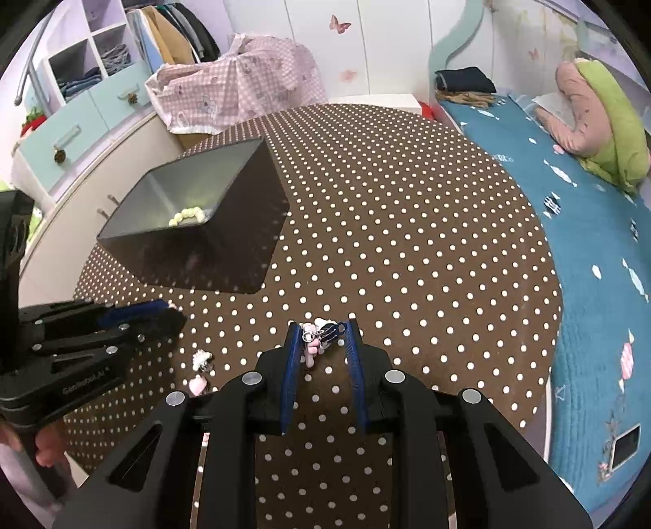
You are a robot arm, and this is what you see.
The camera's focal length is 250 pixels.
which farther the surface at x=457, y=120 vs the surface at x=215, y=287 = the surface at x=457, y=120
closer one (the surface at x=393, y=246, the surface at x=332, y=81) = the surface at x=393, y=246
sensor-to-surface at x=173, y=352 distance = 155 millimetres
